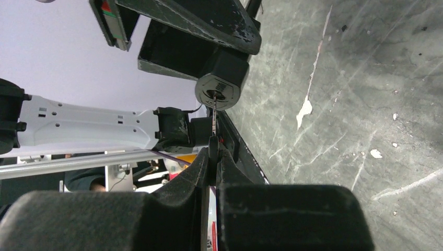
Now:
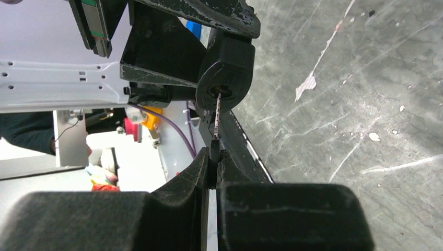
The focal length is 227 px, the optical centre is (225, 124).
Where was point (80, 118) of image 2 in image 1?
[127, 172]
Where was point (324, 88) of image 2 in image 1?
[319, 110]
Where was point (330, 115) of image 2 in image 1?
[331, 138]
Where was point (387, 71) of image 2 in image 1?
[371, 80]
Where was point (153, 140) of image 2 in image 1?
hidden
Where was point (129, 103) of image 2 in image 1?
[155, 151]
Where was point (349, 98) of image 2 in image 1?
[343, 115]
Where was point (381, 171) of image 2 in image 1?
[393, 194]
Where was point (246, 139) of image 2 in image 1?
[264, 176]
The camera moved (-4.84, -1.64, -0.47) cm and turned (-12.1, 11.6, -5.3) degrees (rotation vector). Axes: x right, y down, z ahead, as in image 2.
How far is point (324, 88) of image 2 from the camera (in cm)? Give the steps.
Same point in image 1: (319, 110)
Lens distortion: small
Corrected for the turn = (319, 110) rotated by (12.1, -11.6, 5.3) degrees = (274, 69)
Disparity in x = 274 - 324 = -50 px
Pixels from centre = 274 - 225 = 49 px
Depth = (focal length * move right - pixels from centre * move ahead) / disparity = (227 * (-4.84) - 49 * (-0.47)) / (-50) = (-1098.68 - (-23.03)) / (-50) = -1075.65 / (-50) = 21.5 cm
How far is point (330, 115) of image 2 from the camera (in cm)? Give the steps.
Same point in image 1: (331, 138)
Lens distortion: small
Corrected for the turn = (331, 138) rotated by (12.1, -11.6, 5.3) degrees = (280, 98)
Disparity in x = 280 - 330 = -50 px
Pixels from centre = 280 - 225 = 55 px
Depth = (focal length * move right - pixels from centre * move ahead) / disparity = (227 * (-4.84) - 55 * (-0.47)) / (-50) = (-1098.68 - (-25.85)) / (-50) = -1072.83 / (-50) = 21.5 cm
